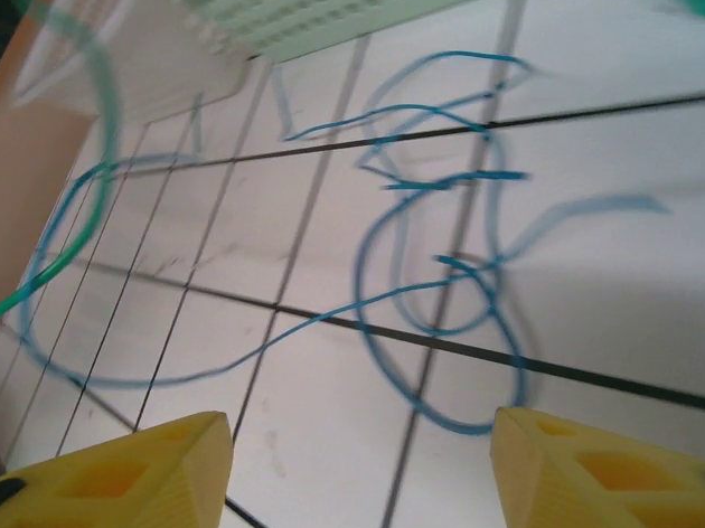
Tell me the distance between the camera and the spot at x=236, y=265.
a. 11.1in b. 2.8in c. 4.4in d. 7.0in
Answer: a
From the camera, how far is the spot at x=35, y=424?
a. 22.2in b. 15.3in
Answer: b
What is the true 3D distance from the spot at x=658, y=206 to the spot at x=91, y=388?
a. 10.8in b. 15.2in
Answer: b
